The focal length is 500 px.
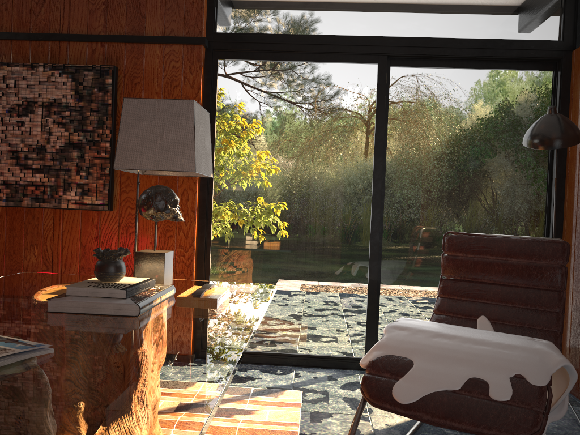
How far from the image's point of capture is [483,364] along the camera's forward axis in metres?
1.64

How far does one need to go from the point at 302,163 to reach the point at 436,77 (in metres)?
0.97

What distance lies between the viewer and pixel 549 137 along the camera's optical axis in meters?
2.34

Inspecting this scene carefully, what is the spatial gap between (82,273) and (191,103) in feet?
5.51

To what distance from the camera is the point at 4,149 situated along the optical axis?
9.93 feet

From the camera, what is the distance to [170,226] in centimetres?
305

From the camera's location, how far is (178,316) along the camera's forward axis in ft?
4.95

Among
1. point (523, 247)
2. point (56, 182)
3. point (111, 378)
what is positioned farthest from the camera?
point (56, 182)

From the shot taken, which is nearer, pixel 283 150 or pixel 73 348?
pixel 73 348

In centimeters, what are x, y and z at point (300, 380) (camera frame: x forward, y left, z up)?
(285, -6, -92)

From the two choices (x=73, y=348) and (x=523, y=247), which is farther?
(x=523, y=247)

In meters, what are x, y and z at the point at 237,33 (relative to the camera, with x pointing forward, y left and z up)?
(3.07, 0.32, 1.13)

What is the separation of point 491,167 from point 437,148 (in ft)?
1.14

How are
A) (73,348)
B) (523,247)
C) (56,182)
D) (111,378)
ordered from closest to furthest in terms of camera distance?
(111,378), (73,348), (523,247), (56,182)

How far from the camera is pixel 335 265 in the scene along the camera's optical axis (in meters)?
3.08

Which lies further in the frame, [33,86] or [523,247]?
[33,86]

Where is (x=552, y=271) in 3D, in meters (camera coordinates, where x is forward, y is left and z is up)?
(2.35, -1.23, -0.25)

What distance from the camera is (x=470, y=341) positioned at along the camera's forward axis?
176 cm

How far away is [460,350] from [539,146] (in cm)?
118

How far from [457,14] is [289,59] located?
104cm

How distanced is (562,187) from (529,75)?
2.31ft

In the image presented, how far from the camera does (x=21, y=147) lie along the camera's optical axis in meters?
3.02

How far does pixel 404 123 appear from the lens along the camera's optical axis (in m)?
3.09
